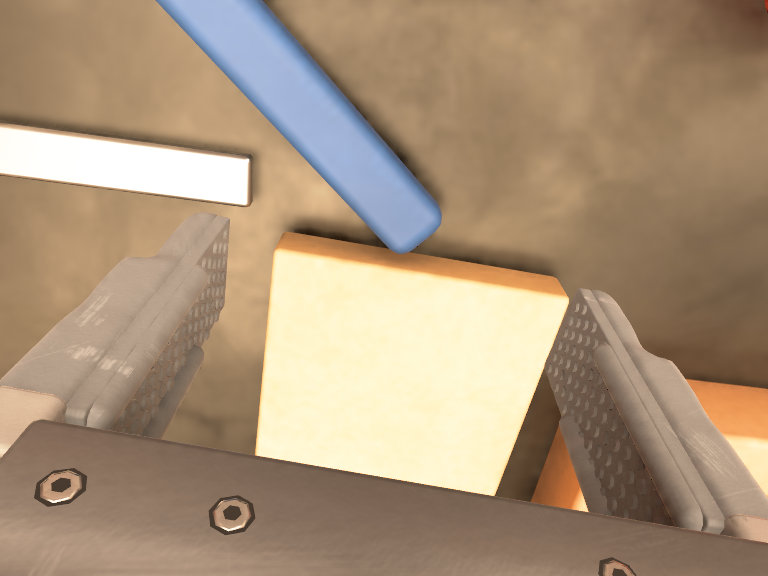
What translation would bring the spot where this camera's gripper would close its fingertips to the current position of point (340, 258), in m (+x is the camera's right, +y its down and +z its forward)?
(-0.024, -0.016, 0.096)

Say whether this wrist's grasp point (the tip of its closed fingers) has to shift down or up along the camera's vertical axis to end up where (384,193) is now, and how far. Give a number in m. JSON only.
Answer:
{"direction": "up", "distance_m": 0.043}

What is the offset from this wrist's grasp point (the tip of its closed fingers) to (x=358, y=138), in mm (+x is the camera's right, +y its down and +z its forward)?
(-14, -64, 72)

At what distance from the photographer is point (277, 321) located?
0.26 m

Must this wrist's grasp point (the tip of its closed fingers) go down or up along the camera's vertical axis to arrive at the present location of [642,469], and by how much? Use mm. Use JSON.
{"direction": "down", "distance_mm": 32}

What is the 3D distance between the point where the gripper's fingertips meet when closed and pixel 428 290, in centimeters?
10.2

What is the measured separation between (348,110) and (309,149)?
2.3 centimetres

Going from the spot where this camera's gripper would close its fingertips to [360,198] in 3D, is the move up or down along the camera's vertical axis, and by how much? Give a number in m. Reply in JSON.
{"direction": "up", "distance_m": 0.041}

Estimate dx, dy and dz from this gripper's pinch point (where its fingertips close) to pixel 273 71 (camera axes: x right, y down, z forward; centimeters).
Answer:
(-4.7, -8.7, 6.0)

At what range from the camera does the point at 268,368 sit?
276mm

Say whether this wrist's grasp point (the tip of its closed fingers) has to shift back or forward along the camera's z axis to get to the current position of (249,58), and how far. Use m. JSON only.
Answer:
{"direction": "forward", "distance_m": 0.058}

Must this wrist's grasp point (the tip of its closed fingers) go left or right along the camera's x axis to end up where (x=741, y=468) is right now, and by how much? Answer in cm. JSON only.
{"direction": "right", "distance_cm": 5.9}

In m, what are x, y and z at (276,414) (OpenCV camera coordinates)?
(-0.057, 0.067, 0.290)

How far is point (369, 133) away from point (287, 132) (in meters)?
0.03

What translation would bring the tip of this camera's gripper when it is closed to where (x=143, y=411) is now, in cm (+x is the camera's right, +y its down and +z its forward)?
(-4.9, 2.1, -5.0)

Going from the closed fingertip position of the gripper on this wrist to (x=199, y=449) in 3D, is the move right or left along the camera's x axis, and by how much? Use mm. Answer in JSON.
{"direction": "left", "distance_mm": 25}

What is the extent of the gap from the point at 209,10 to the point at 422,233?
0.12 metres

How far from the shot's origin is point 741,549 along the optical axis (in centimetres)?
6.8

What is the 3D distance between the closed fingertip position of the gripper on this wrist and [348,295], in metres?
0.10

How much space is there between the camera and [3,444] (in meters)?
0.07
